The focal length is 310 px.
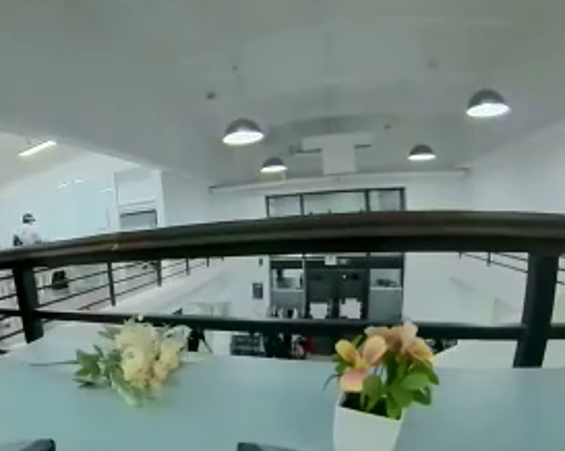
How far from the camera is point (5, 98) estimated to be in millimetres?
1922

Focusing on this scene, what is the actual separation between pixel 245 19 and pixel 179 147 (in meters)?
2.31

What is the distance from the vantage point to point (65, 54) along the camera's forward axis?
98.32 inches

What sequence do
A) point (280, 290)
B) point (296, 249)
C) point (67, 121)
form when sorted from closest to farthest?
point (296, 249)
point (67, 121)
point (280, 290)

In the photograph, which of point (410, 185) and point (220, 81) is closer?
point (220, 81)

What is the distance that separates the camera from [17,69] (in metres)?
2.00

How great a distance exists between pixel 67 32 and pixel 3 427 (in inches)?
141.11

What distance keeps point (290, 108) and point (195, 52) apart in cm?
219.6

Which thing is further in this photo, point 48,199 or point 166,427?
point 48,199

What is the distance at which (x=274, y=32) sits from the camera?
3727 mm

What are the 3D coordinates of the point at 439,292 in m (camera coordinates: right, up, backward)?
(3.300, -1.238, -6.645)

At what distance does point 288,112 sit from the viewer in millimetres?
5727

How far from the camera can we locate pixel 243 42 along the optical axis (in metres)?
3.80

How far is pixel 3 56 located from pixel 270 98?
153.06 inches

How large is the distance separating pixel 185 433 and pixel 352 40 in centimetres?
470.1

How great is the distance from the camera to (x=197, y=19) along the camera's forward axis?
3237mm

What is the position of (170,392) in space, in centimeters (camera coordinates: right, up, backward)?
(-15.4, -25.1, -40.6)

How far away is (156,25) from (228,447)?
12.997ft

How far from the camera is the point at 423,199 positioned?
6.64 metres

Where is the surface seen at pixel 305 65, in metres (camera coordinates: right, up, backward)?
(0.416, 2.207, -4.475)

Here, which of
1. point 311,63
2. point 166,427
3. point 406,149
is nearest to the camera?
point 166,427

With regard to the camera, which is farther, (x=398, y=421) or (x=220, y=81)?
(x=220, y=81)

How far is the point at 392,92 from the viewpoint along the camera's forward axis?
5381 millimetres
